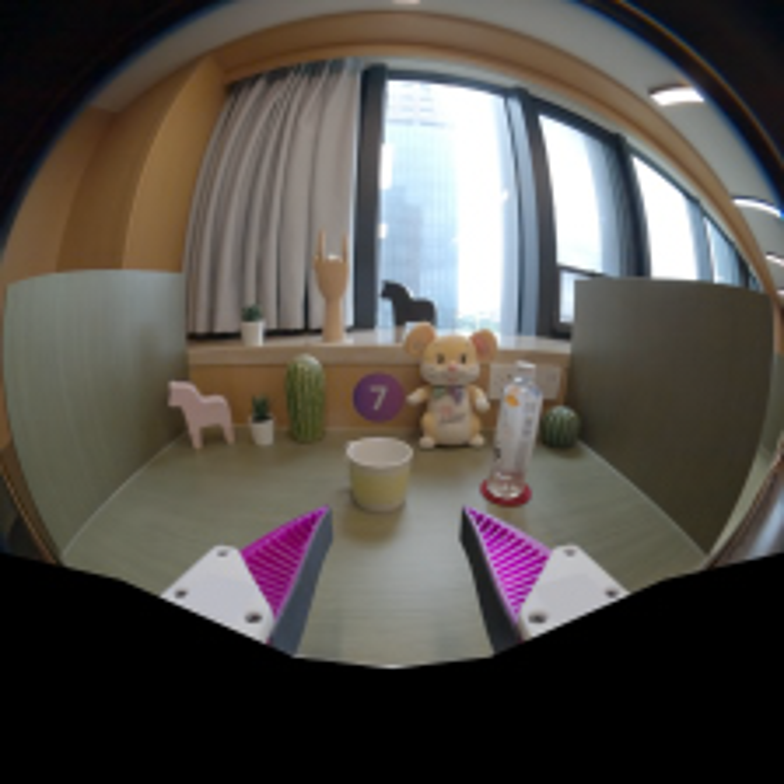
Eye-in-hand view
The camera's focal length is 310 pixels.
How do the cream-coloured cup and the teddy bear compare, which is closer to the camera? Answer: cream-coloured cup
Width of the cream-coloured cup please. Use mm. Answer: 78
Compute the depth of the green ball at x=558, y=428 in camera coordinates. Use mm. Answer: 604
